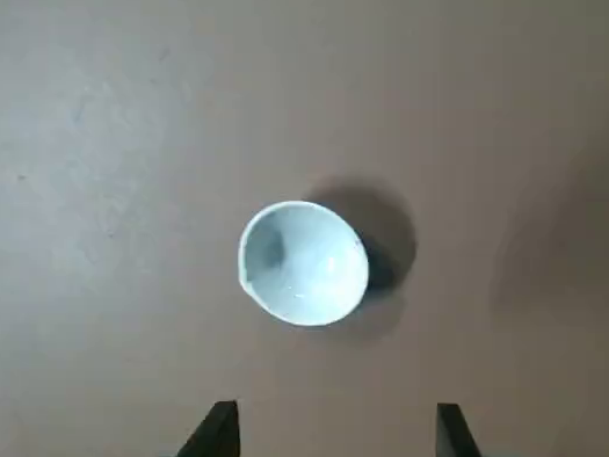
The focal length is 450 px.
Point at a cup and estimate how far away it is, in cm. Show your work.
Location: (304, 265)
Edges: (238, 263), (367, 263)
Apparent span = 367 - 238 = 129 px
Real span ~ 6.6 cm
Distance = focal length * real span / apparent span = 450 * 6.6 / 129 = 23.0 cm
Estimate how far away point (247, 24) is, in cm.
20.8
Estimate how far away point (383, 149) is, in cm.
21.8
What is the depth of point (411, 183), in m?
0.22
